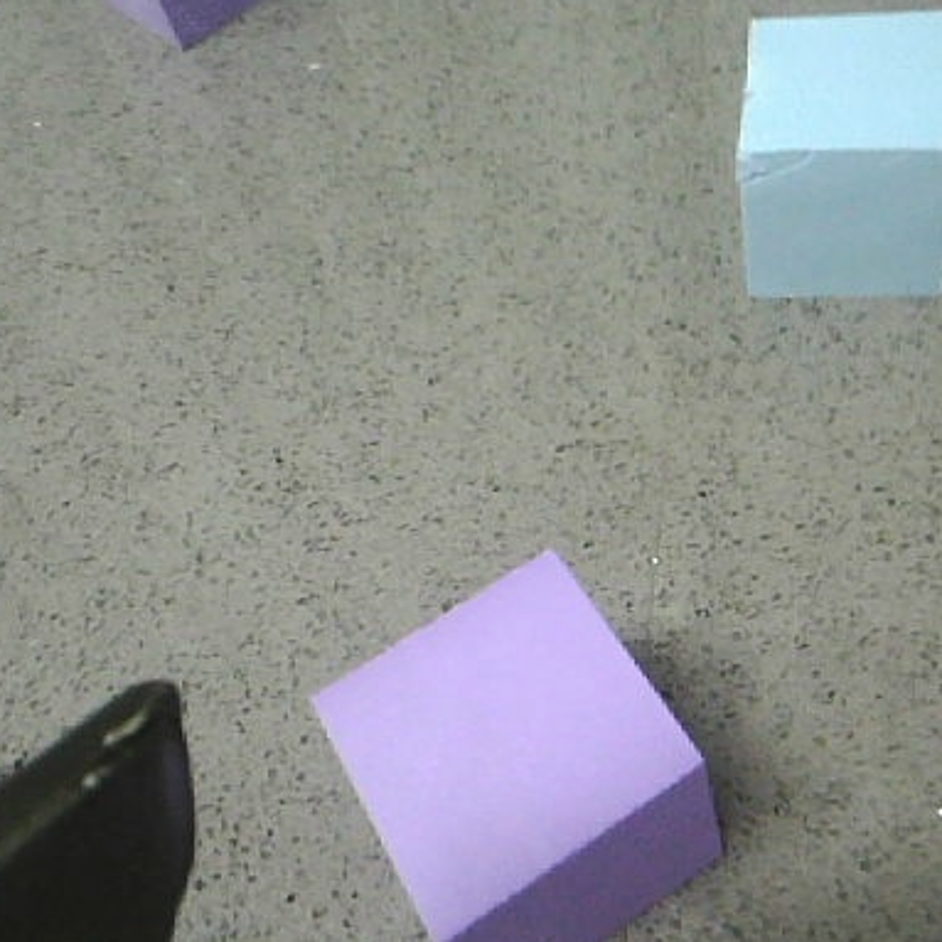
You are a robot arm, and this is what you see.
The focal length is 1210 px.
Q: Can I get the width of the light purple cube at x=517, y=771, in cm? Answer in JSON.
A: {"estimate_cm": 6.1}
Q: the depth at the light purple cube at x=517, y=771, in cm? Answer in JSON.
A: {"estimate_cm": 24.2}
